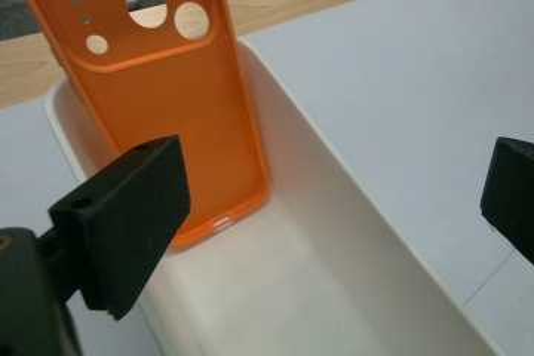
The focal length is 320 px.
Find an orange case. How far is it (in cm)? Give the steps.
Pixel: (160, 86)
Edges: (99, 127), (236, 55)
Apparent size = √((236 − 99)² + (127 − 55)²) = 155 px
Physical size ≈ 7.5 cm
Depth = focal length × physical size / apparent size = 320 × 7.5 / 155 = 15.5 cm
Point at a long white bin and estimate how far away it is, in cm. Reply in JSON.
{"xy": [309, 282], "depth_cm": 20.6}
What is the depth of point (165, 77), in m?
0.158
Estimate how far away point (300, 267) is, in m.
0.209
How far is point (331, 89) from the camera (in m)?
0.296
